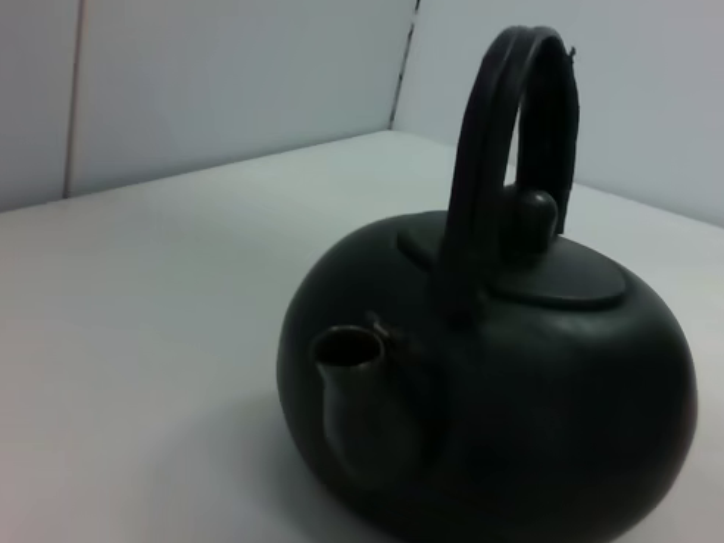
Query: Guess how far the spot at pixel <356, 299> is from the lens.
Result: 271 millimeters
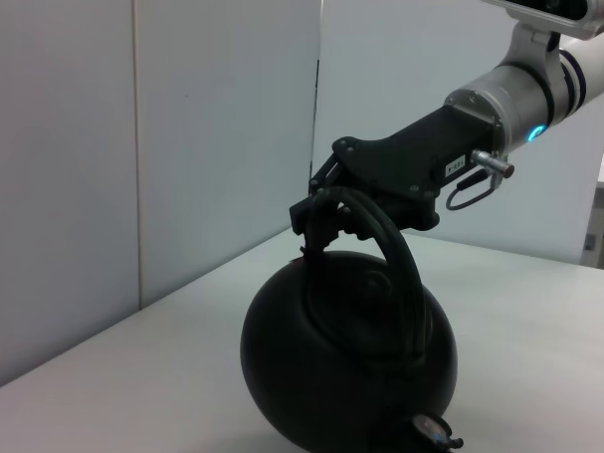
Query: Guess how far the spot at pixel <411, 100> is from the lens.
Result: 866 millimeters
